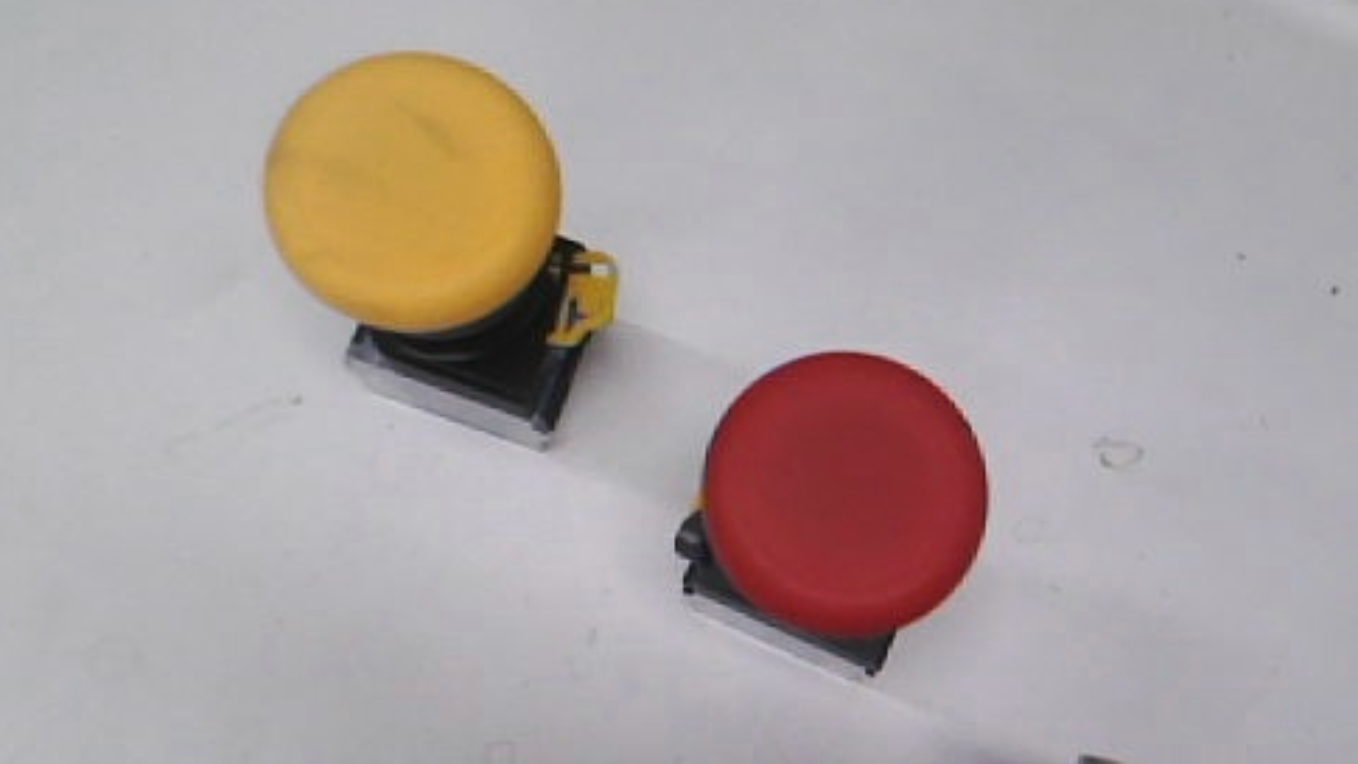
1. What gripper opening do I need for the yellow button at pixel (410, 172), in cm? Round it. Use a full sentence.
A grasp on the yellow button at pixel (410, 172) requires a jaw opening of about 4 centimetres.
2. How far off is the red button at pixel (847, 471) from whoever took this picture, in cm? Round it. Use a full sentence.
Relative to the camera, the red button at pixel (847, 471) sits at a depth of 18 centimetres.
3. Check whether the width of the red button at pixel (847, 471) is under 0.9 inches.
No.
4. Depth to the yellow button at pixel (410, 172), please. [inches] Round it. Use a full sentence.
The yellow button at pixel (410, 172) appears at a camera distance of 7 inches.
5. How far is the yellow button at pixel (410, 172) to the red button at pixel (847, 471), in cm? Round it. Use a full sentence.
Between the yellow button at pixel (410, 172) and the red button at pixel (847, 471), the distance is 7 centimetres.
